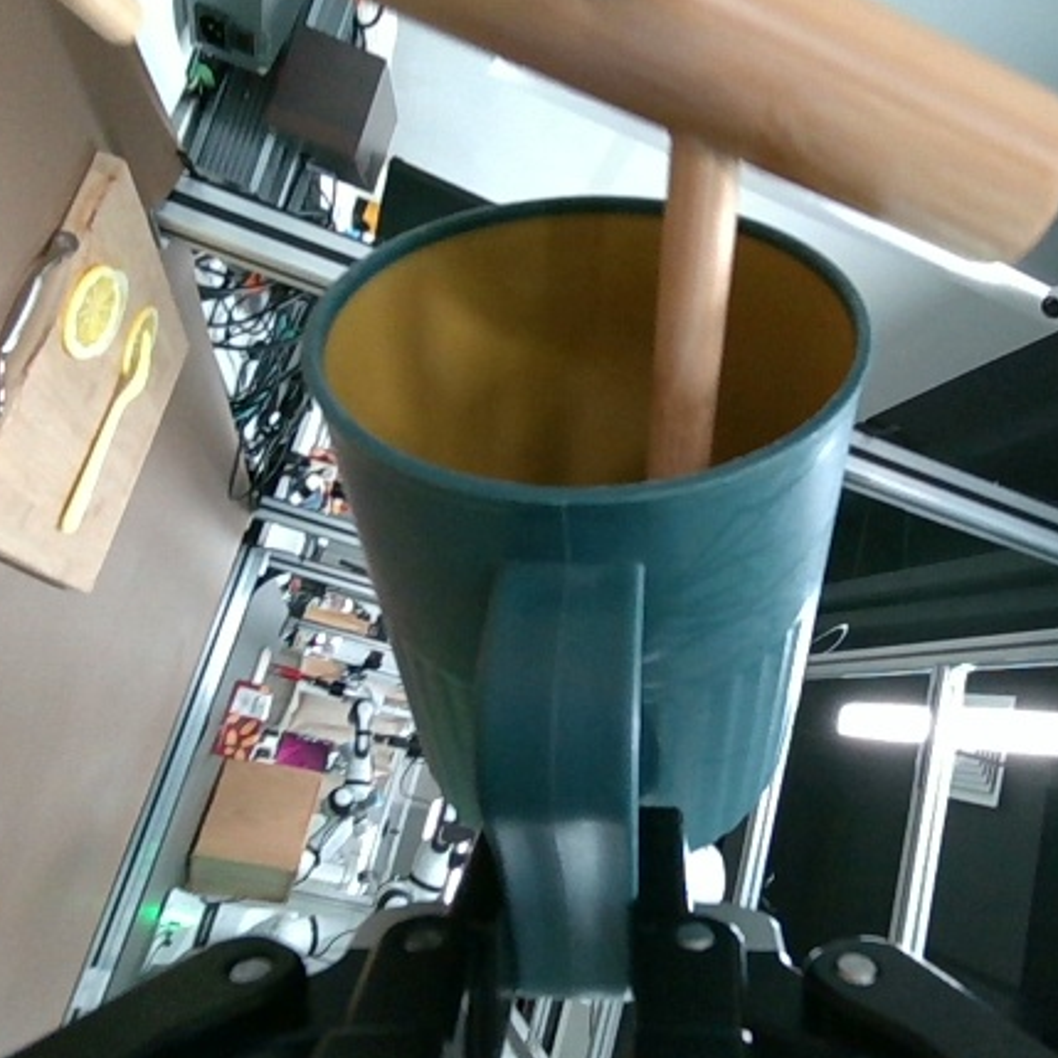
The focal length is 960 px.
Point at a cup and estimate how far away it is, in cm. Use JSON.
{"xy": [598, 625], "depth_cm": 9.9}
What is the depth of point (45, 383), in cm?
56.6
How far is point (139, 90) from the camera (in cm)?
60.3
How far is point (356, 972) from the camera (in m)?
0.11
